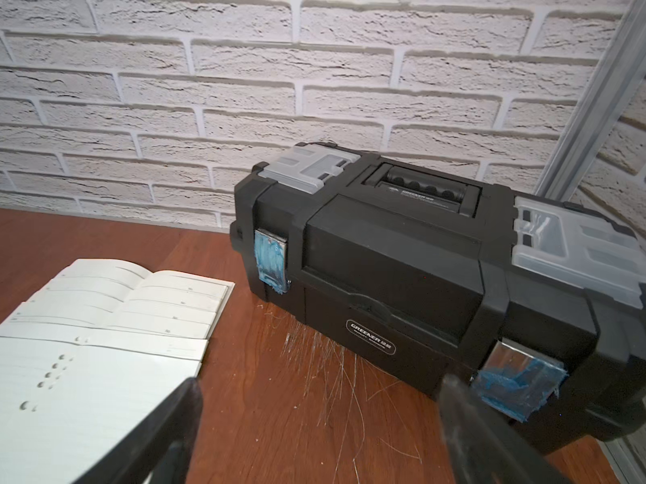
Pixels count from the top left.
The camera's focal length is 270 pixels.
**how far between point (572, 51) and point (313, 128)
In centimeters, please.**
35.2 cm

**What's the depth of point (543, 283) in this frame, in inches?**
8.2 in

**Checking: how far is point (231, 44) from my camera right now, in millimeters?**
375 mm

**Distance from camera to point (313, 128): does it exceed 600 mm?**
No

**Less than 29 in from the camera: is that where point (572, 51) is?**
Yes

